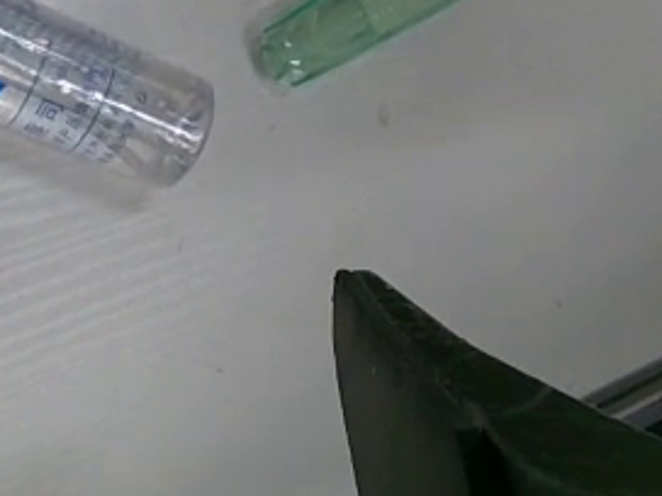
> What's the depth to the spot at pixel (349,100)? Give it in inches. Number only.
12
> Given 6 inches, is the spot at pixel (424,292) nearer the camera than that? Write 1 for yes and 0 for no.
0
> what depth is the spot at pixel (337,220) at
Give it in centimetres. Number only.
30
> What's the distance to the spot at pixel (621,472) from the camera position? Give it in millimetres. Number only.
75
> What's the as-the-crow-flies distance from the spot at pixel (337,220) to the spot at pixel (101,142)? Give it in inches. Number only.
4
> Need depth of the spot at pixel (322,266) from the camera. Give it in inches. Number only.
12
